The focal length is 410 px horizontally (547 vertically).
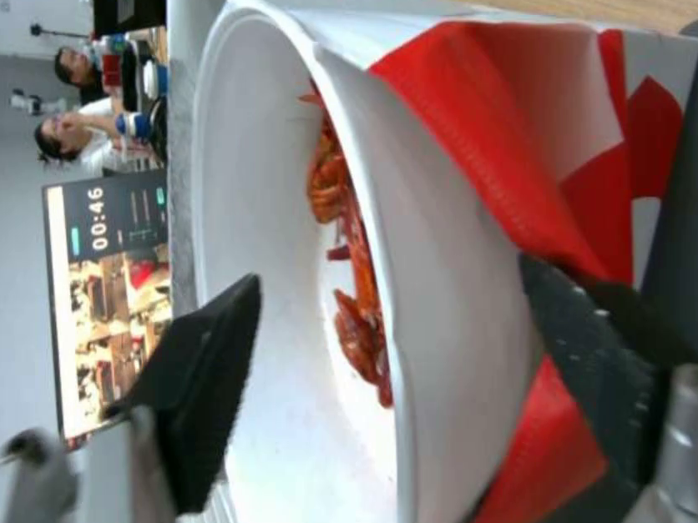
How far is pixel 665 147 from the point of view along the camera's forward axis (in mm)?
275

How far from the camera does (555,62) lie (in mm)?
167

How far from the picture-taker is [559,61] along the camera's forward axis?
169 millimetres

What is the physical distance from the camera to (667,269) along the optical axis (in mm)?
308

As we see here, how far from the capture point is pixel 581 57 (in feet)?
0.588

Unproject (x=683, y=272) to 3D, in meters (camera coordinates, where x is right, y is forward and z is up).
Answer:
(0.253, 0.301, -0.006)

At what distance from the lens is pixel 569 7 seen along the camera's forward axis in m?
0.354

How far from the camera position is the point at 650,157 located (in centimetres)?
26.6

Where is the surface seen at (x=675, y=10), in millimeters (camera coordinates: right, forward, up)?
(242, 292, 140)

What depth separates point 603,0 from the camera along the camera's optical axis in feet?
1.085

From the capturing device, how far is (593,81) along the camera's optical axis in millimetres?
184
